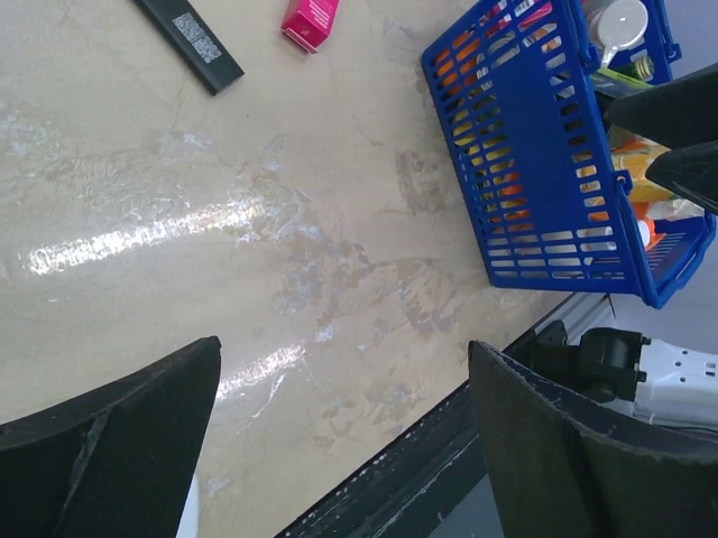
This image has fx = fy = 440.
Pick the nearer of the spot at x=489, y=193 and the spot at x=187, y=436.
the spot at x=187, y=436
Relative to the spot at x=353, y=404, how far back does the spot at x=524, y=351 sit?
18.5 cm
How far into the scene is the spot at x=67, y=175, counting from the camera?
31.0 cm
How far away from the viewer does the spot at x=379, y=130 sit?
50.8 cm
